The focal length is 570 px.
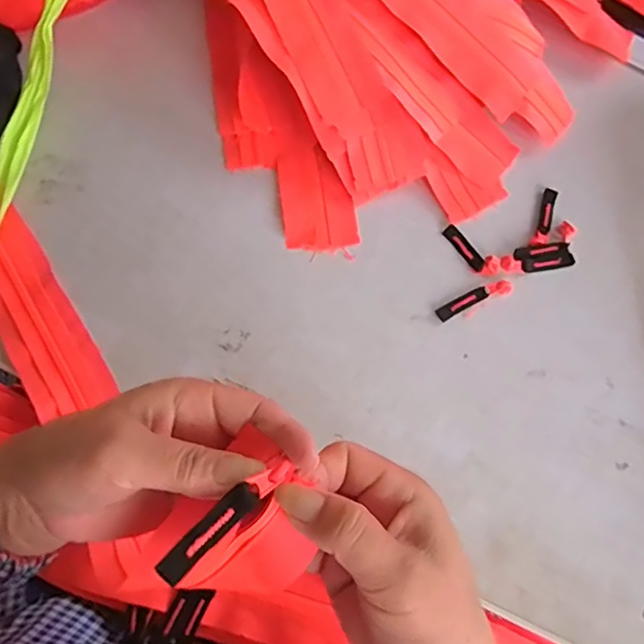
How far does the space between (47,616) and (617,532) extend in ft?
1.337

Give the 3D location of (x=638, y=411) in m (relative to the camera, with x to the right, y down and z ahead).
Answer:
(0.247, 0.070, 0.442)

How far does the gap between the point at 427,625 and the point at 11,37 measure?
616mm

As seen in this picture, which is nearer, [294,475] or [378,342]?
[294,475]

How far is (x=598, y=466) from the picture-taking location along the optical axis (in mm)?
430

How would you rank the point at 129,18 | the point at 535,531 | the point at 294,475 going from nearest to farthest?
the point at 294,475
the point at 535,531
the point at 129,18

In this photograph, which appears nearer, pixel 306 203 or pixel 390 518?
pixel 390 518

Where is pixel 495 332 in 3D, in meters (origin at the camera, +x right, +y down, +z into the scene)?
(0.142, 0.009, 0.463)

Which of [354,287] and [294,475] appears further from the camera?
[354,287]

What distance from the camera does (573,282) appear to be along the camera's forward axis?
1.562 ft

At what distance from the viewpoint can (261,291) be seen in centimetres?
47.9

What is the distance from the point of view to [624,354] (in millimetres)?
456

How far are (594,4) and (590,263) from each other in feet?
0.864

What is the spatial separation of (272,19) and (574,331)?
1.181 ft

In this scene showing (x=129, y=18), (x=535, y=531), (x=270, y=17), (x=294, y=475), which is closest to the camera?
(x=294, y=475)

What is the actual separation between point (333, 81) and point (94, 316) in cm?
28.3

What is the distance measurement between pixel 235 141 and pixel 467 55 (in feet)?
0.717

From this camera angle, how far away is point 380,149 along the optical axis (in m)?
0.490

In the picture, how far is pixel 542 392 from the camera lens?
446mm

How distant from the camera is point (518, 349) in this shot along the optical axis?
0.457m

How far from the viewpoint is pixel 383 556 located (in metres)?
0.220

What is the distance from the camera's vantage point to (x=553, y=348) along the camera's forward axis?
0.456 m

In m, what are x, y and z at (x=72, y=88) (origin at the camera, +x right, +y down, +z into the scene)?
(-0.231, -0.217, 0.525)
